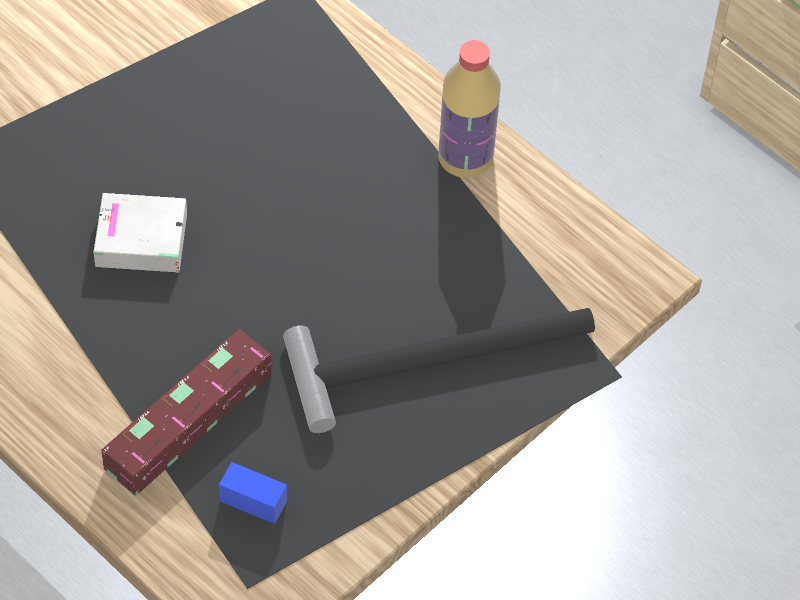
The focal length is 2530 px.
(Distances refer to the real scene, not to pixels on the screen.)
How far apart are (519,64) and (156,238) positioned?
125.3 centimetres

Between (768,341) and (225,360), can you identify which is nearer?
(225,360)

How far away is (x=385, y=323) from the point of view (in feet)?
8.355

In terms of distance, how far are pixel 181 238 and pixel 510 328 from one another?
348 millimetres

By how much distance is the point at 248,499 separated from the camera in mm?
2401

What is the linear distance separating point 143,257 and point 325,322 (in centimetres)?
19.5

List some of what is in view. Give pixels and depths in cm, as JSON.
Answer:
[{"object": "block", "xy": [253, 492], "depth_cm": 239.9}, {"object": "box", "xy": [186, 412], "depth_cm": 243.8}]

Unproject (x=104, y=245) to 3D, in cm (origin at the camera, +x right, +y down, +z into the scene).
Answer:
(-29.8, -5.5, 255.4)

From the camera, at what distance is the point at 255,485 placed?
2.403 metres

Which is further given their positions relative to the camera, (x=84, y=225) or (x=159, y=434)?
(x=84, y=225)

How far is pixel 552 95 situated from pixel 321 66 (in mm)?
1002

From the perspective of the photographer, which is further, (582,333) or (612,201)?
(612,201)

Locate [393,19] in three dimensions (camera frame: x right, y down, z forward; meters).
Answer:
(-0.010, -0.415, 3.745)

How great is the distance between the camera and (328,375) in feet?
8.148

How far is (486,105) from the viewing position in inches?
100.43

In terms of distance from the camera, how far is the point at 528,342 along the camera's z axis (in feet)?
8.271

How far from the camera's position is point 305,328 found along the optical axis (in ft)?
8.244

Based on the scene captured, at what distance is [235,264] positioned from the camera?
2.580 m
